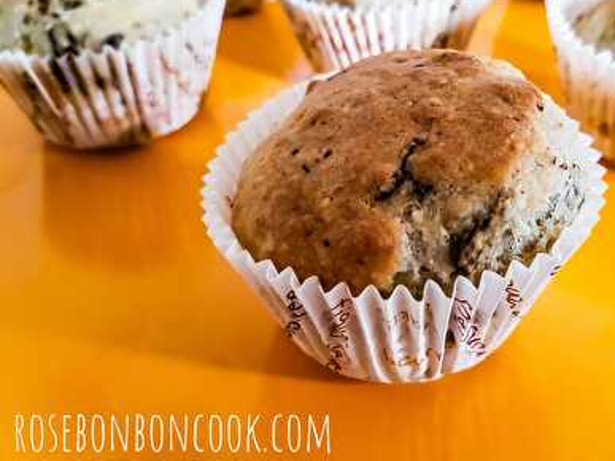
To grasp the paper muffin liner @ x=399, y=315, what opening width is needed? 58 millimeters
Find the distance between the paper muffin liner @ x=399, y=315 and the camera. 209 millimeters
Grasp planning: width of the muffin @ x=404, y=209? 68 millimeters
